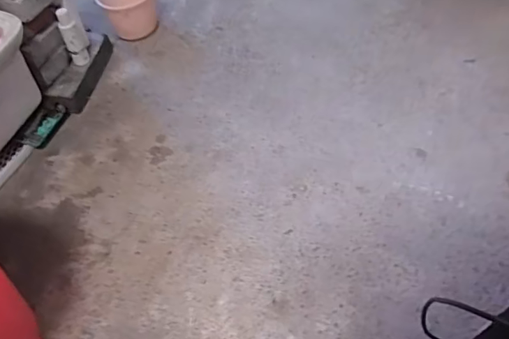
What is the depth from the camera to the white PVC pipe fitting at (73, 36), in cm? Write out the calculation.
Edge pixels: (63, 7), (85, 65)
Actual size across the view ≈ 14.4 cm
Size in pixels = sqrt((85 - 63)^2 + (65 - 7)^2) = 62 px
Focal length ≈ 460 px
Distance = focal length * actual size / size in pixels = 460 * 14.4 / 62 = 106.8 cm
